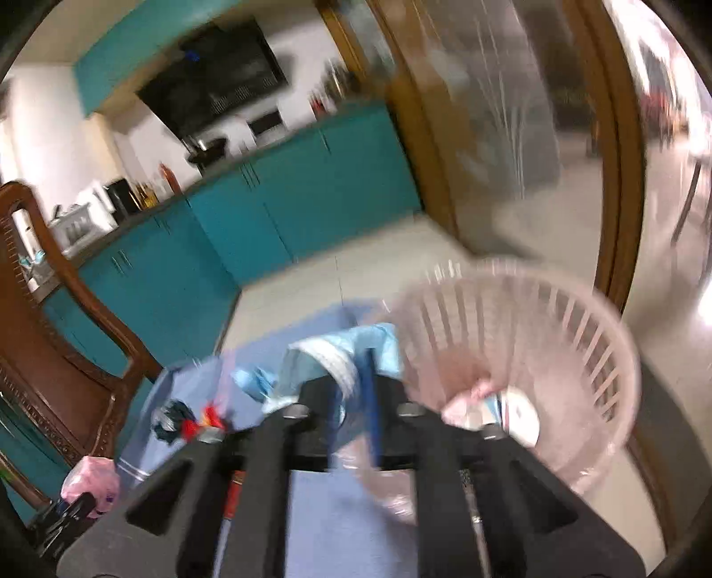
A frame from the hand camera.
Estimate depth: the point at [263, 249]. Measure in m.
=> 1.60m
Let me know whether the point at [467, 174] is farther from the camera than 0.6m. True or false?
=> true
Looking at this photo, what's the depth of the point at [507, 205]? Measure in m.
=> 0.68m
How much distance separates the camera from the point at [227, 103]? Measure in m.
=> 1.43m
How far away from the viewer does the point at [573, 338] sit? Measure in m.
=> 0.22m
